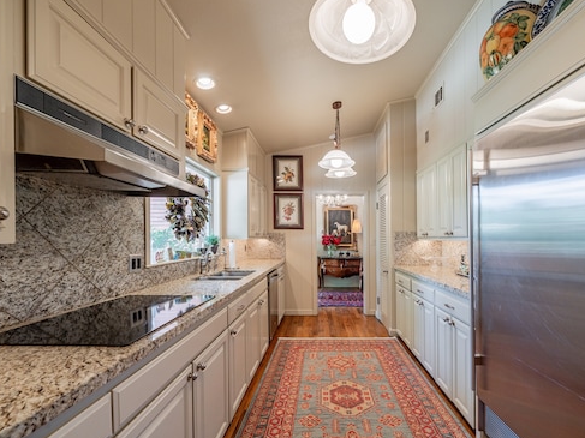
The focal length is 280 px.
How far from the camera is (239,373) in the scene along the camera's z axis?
2.08 m

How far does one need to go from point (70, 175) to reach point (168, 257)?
1.30 m

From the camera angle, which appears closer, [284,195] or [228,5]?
[228,5]

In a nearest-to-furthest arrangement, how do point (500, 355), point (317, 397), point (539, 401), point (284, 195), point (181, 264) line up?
point (539, 401) → point (500, 355) → point (317, 397) → point (181, 264) → point (284, 195)

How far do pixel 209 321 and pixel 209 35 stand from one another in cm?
186

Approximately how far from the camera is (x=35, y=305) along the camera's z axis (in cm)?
136

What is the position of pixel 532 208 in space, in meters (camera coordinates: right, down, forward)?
(0.97, -0.04, 1.03)

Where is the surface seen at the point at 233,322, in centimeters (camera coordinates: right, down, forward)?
(-37, 70, 198)

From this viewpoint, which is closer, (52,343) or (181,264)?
(52,343)

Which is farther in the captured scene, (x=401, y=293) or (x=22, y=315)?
(x=401, y=293)

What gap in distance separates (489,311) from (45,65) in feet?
6.84

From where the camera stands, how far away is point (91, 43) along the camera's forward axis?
1254 mm

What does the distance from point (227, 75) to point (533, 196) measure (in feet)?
7.84

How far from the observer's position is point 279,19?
1925mm

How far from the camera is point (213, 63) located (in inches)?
92.2

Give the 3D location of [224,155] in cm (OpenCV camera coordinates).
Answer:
(-83, -80, 379)

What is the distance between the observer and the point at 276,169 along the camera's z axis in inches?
190

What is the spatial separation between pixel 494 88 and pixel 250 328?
7.68 ft

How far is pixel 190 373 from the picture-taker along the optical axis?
1.37m

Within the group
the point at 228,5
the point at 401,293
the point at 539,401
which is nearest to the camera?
the point at 539,401

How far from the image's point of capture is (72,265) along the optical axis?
157 cm

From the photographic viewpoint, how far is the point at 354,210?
7.26 meters

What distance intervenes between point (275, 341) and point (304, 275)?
1.31m
